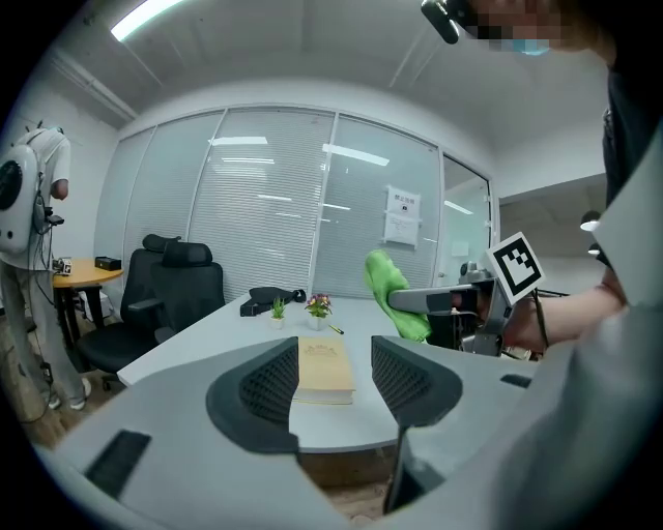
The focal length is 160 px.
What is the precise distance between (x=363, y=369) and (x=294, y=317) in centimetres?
42.7

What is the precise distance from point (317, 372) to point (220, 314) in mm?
536

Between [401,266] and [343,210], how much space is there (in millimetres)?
663

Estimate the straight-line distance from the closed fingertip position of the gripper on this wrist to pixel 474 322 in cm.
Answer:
16.4

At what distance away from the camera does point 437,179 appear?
1.255 metres

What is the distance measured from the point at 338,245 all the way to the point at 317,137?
951mm

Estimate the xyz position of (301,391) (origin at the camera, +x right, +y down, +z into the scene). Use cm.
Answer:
(-6.6, 26.6, 26.3)

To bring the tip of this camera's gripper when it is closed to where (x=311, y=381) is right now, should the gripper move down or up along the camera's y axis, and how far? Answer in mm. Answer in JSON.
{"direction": "down", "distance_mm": 203}

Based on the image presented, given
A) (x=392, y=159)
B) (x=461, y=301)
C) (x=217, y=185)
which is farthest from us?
(x=392, y=159)

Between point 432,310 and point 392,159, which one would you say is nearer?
point 432,310

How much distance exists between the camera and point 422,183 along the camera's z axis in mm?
1235

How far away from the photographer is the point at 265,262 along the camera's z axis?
1115 mm

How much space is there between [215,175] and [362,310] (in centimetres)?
155.3

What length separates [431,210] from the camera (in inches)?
49.42

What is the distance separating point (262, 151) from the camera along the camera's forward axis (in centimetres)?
105.7

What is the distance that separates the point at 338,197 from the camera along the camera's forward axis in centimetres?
116.0

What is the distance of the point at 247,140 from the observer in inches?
40.59

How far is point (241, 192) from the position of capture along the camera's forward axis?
1060mm

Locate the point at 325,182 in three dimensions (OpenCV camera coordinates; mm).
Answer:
(-63, -618, 1126)

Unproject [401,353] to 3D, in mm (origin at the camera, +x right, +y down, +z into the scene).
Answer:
(34, 46, 68)

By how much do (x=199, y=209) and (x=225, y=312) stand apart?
0.991 m

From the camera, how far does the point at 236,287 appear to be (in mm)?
1094

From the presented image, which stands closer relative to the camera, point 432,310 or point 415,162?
point 432,310

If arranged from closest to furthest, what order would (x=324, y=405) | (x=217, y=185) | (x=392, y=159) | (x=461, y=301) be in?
1. (x=461, y=301)
2. (x=324, y=405)
3. (x=217, y=185)
4. (x=392, y=159)

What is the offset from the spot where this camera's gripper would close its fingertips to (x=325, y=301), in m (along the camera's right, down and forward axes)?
(-0.041, 0.107, 0.515)

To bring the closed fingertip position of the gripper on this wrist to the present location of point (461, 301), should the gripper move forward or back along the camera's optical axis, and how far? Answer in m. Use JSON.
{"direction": "forward", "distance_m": 0.032}

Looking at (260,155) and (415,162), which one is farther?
(415,162)
